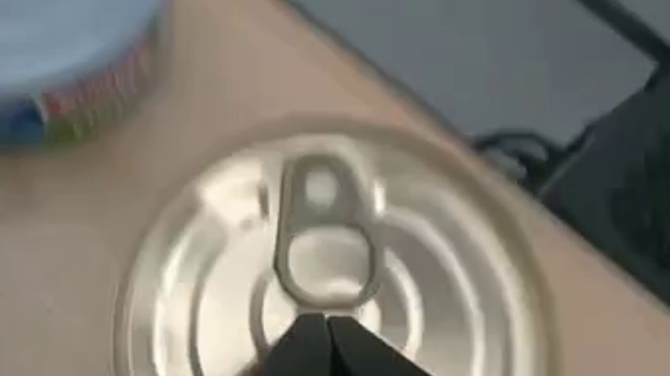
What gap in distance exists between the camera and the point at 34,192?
0.15 meters

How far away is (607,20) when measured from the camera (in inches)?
59.10

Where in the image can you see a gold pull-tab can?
[207, 295]

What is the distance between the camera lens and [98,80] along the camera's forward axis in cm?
14.3

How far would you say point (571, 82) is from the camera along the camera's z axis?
1408 mm

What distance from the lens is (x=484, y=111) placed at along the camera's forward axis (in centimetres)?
132.5

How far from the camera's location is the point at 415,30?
137.0cm

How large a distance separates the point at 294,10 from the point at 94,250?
9.2 cm

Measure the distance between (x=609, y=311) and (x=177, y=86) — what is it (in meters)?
0.13

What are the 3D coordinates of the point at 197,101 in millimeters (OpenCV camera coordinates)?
(-38, -23, 174)

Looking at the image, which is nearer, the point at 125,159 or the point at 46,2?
the point at 46,2

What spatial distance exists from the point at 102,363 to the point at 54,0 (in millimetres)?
83

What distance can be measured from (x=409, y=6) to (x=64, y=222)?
131.3cm

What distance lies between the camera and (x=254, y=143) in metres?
0.17

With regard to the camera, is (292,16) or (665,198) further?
(665,198)

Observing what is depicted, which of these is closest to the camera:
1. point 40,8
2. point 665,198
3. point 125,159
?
point 40,8

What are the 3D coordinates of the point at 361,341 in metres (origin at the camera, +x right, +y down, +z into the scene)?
(0.004, 0.023, 0.094)

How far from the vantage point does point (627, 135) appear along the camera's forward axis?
629 millimetres
